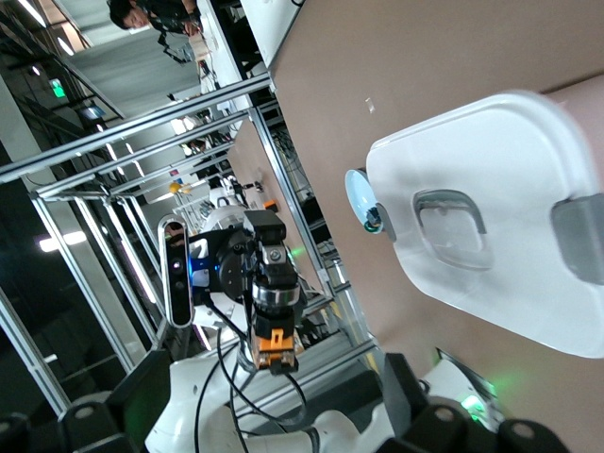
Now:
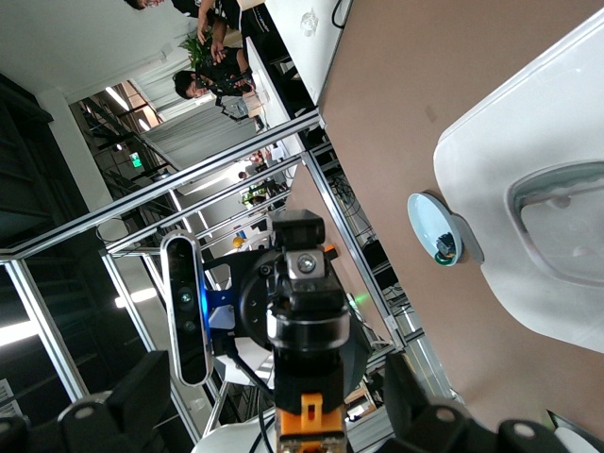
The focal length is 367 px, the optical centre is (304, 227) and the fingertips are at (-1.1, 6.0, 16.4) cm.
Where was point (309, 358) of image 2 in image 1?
[276, 310]
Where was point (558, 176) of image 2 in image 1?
[441, 195]
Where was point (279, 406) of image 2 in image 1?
[259, 335]
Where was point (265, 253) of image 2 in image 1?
[234, 233]
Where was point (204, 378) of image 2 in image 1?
[188, 322]
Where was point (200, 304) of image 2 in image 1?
[188, 270]
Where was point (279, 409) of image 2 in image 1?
[259, 337]
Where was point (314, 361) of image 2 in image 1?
[279, 312]
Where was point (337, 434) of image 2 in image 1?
[290, 350]
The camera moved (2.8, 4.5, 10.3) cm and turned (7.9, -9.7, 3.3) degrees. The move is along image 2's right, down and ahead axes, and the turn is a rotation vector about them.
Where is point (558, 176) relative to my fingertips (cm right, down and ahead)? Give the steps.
Same point in image 1: (441, 195)
Lens distortion: small
Corrected for the turn = (441, 195) rotated by (-7.9, 9.7, -3.3) degrees = (516, 235)
Shift in y = 235 - 176 = 59 px
Pixels from centre = 235 - 227 = 8 px
Depth = (focal length * move down - pixels from centre * move ahead) / shift = (367 * 4.5 - 8 * 10.3) / 59 = (1651.5 - 82.4) / 59 = 1569.1 / 59 = 26.6 cm
Right of the camera ≈ 18.7 cm
Down from the camera ≈ -3.8 cm
From the fingertips = (right, down, depth) - fingertips = (18.7, -3.8, 26.6) - (-1.1, 6.0, 16.4) = (19.8, -9.8, 10.2) cm
Between the fingers? no
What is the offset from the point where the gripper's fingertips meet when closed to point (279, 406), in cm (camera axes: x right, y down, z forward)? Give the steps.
Same point in image 1: (259, 335)
Lens distortion: small
Corrected for the turn = (259, 335) rotated by (-7.9, 9.7, -3.3) degrees = (329, 393)
Shift in x = 329 - 279 = 50 px
Pixels from centre = 329 - 304 = 25 px
Depth = (focal length * move right - pixels from centre * move ahead) / shift = (367 * 2.8 - 25 * 10.3) / 50 = (1027.6 - 257.5) / 50 = 770.1 / 50 = 15.4 cm
Right of the camera = (x - centre x) * depth / focal length = (279 - 304) * 15.4 / 367 = -1.0 cm
Down from the camera = (y - centre y) * depth / focal length = (406 - 227) * 15.4 / 367 = 7.5 cm
From the fingertips = (right, down, depth) - fingertips = (-1.0, 7.5, 15.4) - (-1.1, 6.0, 16.4) = (0.1, 1.5, -1.0) cm
Between the fingers? maybe
